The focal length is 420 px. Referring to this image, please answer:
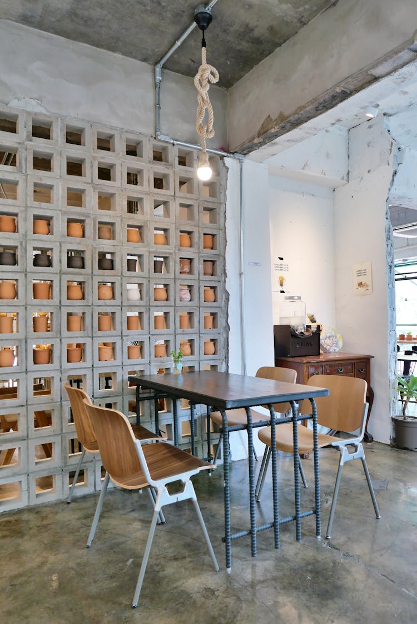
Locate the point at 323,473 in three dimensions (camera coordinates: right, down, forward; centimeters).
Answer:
(92, 129, 337)

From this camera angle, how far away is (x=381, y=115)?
175 inches

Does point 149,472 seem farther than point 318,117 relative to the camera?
No

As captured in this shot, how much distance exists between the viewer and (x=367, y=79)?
2.72 m

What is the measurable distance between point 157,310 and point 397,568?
233 centimetres

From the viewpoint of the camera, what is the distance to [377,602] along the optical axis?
5.93 feet

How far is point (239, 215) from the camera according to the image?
3.95 meters

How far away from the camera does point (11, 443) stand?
9.37 ft

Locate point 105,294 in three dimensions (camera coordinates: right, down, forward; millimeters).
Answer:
(-788, -135, 3250)

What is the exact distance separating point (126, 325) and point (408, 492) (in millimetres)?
2412

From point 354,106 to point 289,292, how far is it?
2.14 metres

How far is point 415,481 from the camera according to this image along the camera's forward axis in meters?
3.22

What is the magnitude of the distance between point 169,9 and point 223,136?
123 centimetres

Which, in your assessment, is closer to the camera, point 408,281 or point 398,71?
point 398,71

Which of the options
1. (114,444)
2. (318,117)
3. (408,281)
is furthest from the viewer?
(408,281)

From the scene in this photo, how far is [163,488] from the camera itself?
75.2 inches

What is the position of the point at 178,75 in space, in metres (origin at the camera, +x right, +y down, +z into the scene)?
(-0.26, -2.07, 3.69)

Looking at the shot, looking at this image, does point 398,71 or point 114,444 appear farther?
point 398,71

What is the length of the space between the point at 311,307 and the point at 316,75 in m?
2.56

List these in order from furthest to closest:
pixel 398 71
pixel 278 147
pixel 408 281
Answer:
pixel 408 281, pixel 278 147, pixel 398 71

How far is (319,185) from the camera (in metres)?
5.00

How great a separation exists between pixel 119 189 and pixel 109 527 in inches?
94.8

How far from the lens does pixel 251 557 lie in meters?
2.17
